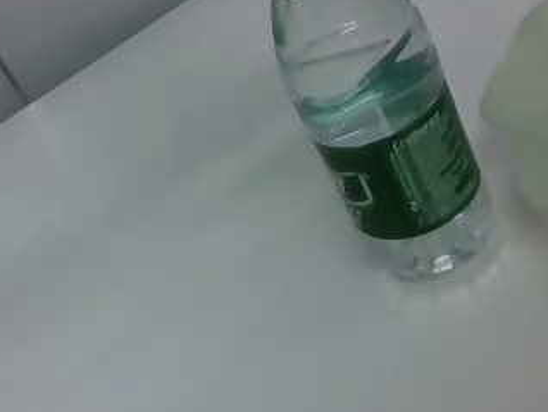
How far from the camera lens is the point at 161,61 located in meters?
0.76

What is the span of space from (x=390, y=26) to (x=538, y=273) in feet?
0.42

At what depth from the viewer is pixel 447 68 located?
596 millimetres

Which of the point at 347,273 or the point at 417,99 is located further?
the point at 347,273

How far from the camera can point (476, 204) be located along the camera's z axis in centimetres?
44.5

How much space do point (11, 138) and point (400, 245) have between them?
0.41m

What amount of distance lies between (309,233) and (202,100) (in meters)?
0.19

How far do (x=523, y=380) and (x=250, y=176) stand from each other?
23.4 cm

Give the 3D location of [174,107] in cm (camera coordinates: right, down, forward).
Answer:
(-6.6, -6.6, 69.7)

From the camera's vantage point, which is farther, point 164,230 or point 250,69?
point 250,69

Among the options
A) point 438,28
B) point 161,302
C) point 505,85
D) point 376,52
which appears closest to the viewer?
point 376,52

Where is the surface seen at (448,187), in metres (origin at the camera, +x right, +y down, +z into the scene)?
(0.071, -0.008, 0.431)

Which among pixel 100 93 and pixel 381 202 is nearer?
pixel 381 202

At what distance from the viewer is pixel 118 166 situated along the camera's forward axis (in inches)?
26.40

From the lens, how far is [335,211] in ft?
1.77

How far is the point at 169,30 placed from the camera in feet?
2.60

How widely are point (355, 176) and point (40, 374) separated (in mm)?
216

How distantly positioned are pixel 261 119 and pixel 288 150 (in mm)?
46

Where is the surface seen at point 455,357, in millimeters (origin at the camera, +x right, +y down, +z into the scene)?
(75, 63, 432)

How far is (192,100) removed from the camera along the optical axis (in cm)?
69.4

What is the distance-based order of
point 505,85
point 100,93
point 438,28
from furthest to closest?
point 100,93, point 438,28, point 505,85

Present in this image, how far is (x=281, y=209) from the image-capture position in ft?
1.84

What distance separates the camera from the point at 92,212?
640mm
